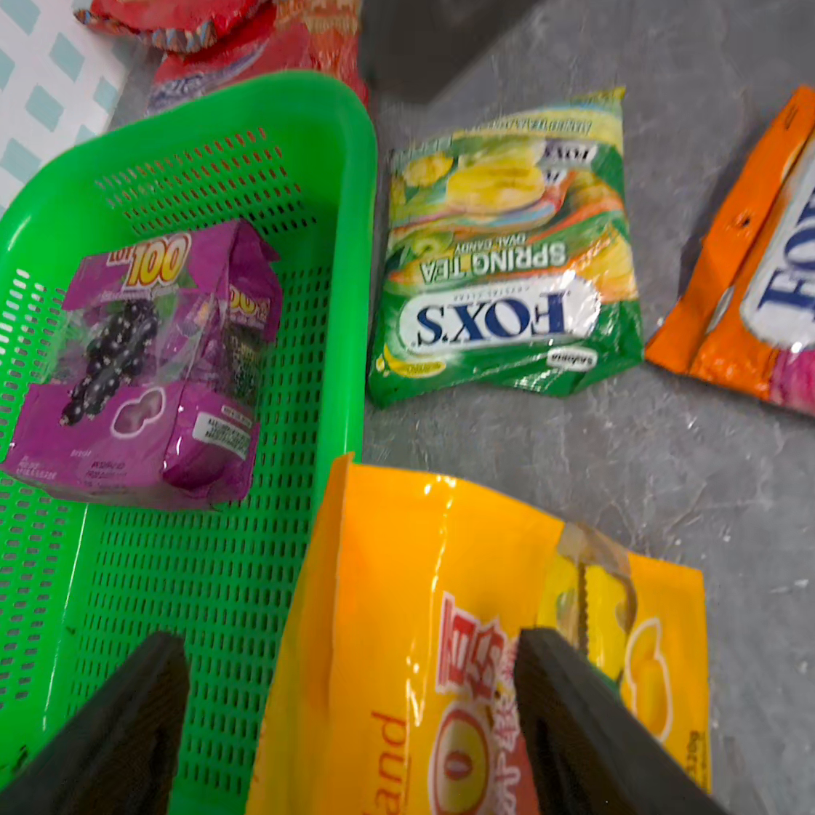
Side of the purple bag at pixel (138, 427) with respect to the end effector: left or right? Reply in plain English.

Going by the photo, left.

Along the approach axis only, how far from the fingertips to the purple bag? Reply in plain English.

Close to 15.8 cm.

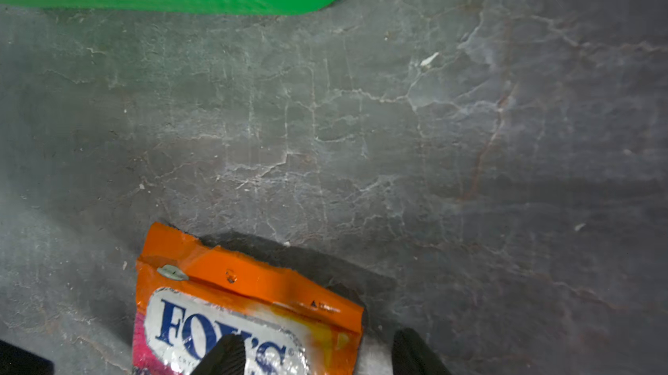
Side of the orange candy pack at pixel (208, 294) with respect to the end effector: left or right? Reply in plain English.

Going by the photo, left.

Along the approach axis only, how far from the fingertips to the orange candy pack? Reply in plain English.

Close to 2.9 cm.

